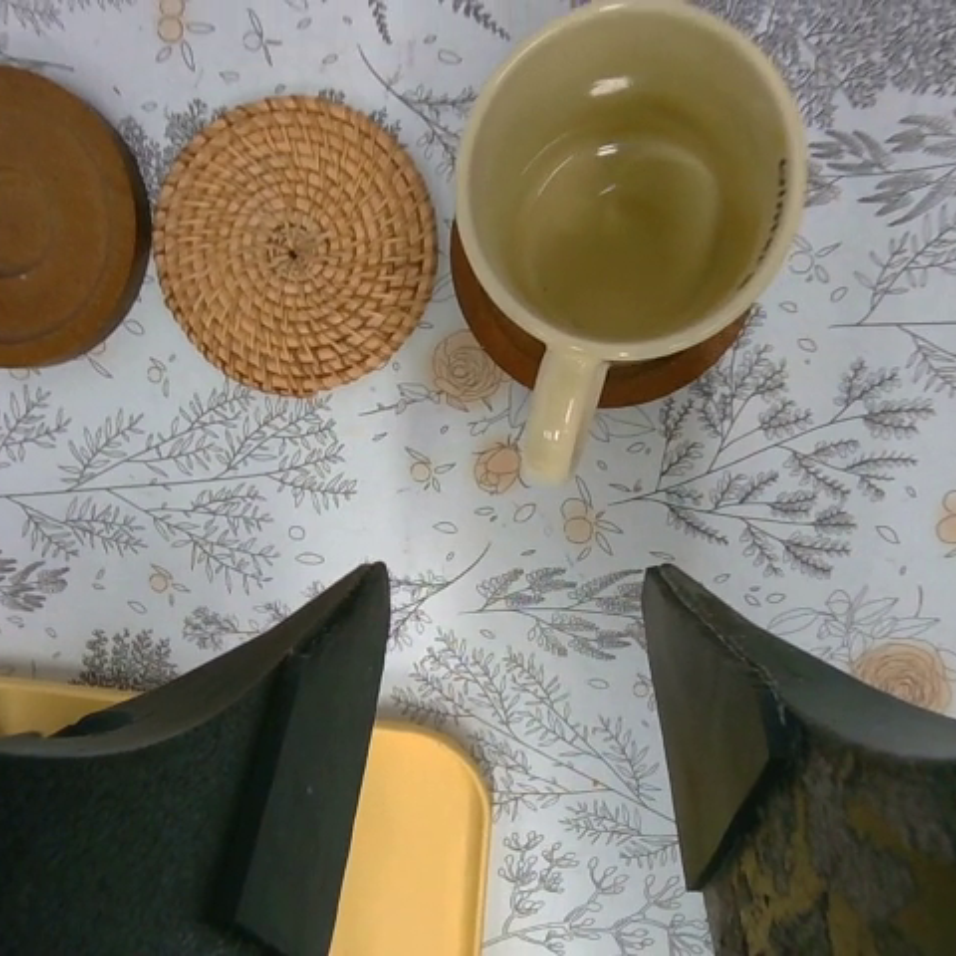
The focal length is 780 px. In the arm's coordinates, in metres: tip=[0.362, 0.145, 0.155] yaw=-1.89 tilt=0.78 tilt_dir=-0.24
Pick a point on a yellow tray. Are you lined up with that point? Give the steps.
Yellow tray: at (413, 901)
Where the gripper would land if lowered straight down: (552, 497)
Gap right in the image ≈ -0.058 m
Gap up in the image ≈ -0.168 m
Image right, in the arm's axes = (cos(yaw), sin(yaw)) = (cos(-1.89), sin(-1.89)) = (-0.314, -0.949)
Image up, in the arm's axes = (-sin(yaw), cos(yaw)) = (0.949, -0.314)
Move = gap right * image right + gap up * image up = -0.058 * (-0.314, -0.949) + (-0.168) * (0.949, -0.314) = (-0.141, 0.108) m
Goal = tip + move = (0.362, 0.145) + (-0.141, 0.108) = (0.221, 0.253) m
Length of the move = sqrt((-0.141)^2 + 0.108^2) = 0.178 m
Lined up (within 0.02 m)? 0.178 >= 0.02, so no
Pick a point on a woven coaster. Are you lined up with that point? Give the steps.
Woven coaster: at (293, 220)
Where the gripper would land if lowered straight down: (552, 497)
Gap right in the image ≈ -0.094 m
Gap up in the image ≈ 0.103 m
Image right, in the arm's axes = (cos(yaw), sin(yaw)) = (cos(-1.89), sin(-1.89)) = (-0.314, -0.949)
Image up, in the arm's axes = (-sin(yaw), cos(yaw)) = (0.949, -0.314)
Move = gap right * image right + gap up * image up = -0.094 * (-0.314, -0.949) + 0.103 * (0.949, -0.314) = (0.127, 0.057) m
Goal = tip + move = (0.362, 0.145) + (0.127, 0.057) = (0.489, 0.202) m
Length of the move = sqrt(0.127^2 + 0.057^2) = 0.139 m
Lined up (within 0.02 m)? 0.139 >= 0.02, so no
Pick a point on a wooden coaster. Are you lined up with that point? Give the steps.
Wooden coaster: at (8, 194)
Where the gripper would land if lowered straight down: (552, 497)
Gap right in the image ≈ -0.204 m
Gap up in the image ≈ 0.116 m
Image right, in the arm's axes = (cos(yaw), sin(yaw)) = (cos(-1.89), sin(-1.89)) = (-0.314, -0.949)
Image up, in the arm's axes = (-sin(yaw), cos(yaw)) = (0.949, -0.314)
Move = gap right * image right + gap up * image up = -0.204 * (-0.314, -0.949) + 0.116 * (0.949, -0.314) = (0.174, 0.157) m
Goal = tip + move = (0.362, 0.145) + (0.174, 0.157) = (0.536, 0.302) m
Length of the move = sqrt(0.174^2 + 0.157^2) = 0.234 m
Lined up (within 0.02 m)? 0.234 >= 0.02, so no
